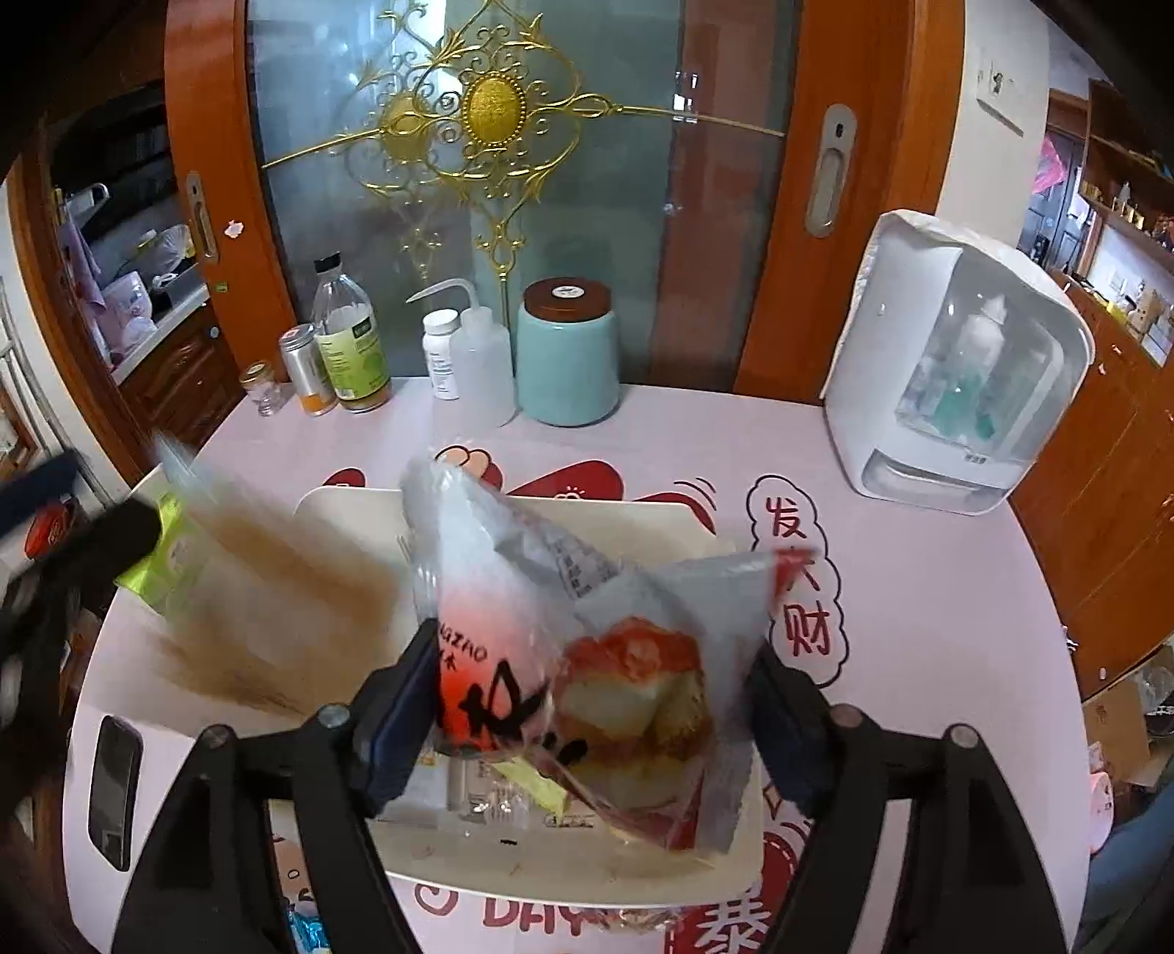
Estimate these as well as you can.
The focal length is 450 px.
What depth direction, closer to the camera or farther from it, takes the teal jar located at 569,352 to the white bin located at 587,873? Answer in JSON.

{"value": "closer"}

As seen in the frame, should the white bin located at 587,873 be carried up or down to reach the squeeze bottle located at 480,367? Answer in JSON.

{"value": "up"}

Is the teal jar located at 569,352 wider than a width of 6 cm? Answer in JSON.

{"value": true}

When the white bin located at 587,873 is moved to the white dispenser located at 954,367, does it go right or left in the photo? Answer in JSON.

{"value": "right"}

